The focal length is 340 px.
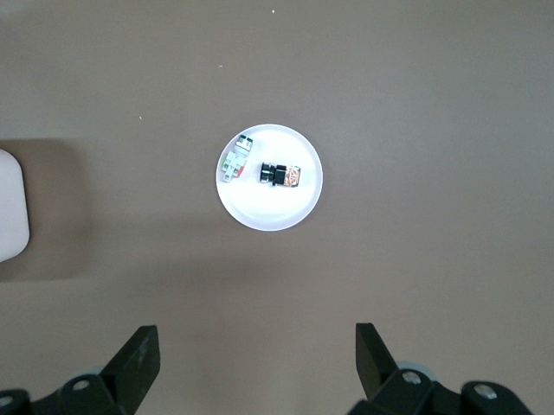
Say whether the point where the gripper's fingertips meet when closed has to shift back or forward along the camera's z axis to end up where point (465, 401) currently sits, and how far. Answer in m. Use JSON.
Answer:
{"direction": "back", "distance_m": 0.069}

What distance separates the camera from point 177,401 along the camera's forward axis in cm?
64.1

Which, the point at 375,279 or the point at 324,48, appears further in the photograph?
the point at 375,279

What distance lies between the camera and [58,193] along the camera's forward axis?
602 mm

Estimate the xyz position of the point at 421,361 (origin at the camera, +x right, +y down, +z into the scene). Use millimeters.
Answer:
(271, 290, 629)

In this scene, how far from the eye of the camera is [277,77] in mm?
578

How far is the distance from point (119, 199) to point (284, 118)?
328 millimetres

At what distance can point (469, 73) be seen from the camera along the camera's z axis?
575mm

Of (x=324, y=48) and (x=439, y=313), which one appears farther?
(x=439, y=313)

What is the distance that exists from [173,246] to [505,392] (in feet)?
1.89

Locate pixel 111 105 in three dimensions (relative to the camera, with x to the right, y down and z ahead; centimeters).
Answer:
(-29.5, -18.3, 58.5)

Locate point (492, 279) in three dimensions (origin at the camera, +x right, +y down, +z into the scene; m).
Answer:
(0.393, 0.131, 0.612)

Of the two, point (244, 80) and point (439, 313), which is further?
point (439, 313)

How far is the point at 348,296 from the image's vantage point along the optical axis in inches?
24.29

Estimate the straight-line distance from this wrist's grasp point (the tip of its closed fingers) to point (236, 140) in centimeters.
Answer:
44.7

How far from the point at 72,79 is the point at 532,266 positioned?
0.89 metres

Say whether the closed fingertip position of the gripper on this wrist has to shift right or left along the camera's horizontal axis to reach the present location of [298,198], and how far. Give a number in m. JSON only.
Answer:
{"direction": "right", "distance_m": 0.045}

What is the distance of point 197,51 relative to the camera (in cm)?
57.5

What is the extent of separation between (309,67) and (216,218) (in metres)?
0.31

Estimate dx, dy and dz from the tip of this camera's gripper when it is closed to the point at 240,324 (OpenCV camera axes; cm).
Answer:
(-6.2, 15.7, 46.0)

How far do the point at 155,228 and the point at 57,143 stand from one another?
230mm

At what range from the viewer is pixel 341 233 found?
1.986ft

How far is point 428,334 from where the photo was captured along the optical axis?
62.3 centimetres

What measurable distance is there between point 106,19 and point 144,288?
0.48m

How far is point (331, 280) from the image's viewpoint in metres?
0.61
